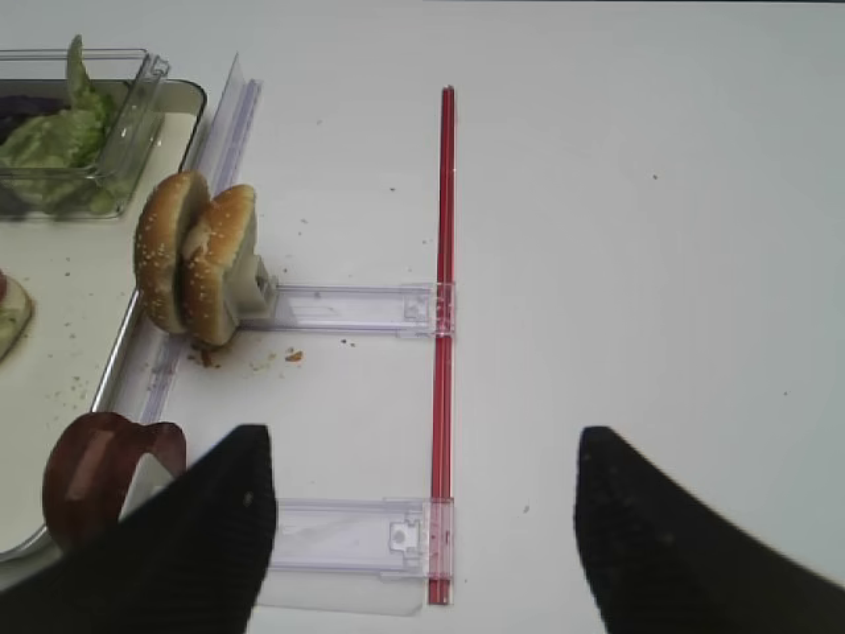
[request] How far is the red strip seen at (441, 441) displaced sideways from the gripper fingers?
[reply] Right by 1.0 centimetres.
[request] How far would the fingers have to move in a straight line to touch the tray seen at (71, 264)?
(A) 27.1 centimetres (B) 57.1 centimetres (C) 82.9 centimetres (D) 39.4 centimetres
[reply] D
[request] At what distance from the camera does the red strip seen at (441, 441) appear?
(A) 60.1 centimetres (B) 35.7 centimetres (C) 101.1 centimetres
[reply] B
